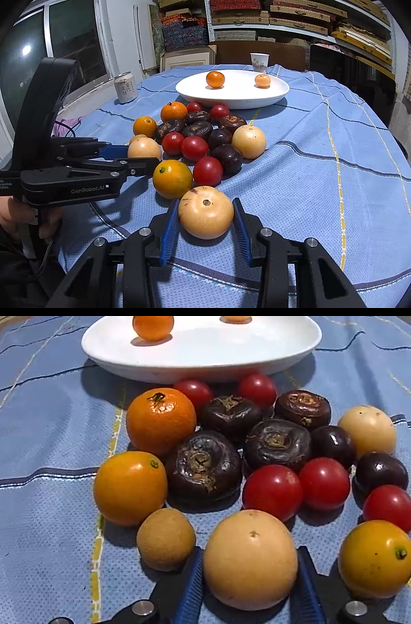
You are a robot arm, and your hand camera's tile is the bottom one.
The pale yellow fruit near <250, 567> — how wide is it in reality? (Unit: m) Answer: Something like 0.036 meters.
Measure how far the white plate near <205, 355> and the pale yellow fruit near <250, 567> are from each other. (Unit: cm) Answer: Just about 22.9 centimeters.
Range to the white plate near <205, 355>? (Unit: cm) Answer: Roughly 25.9 centimeters.
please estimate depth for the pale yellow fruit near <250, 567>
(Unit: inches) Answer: The depth is 3.8 inches.
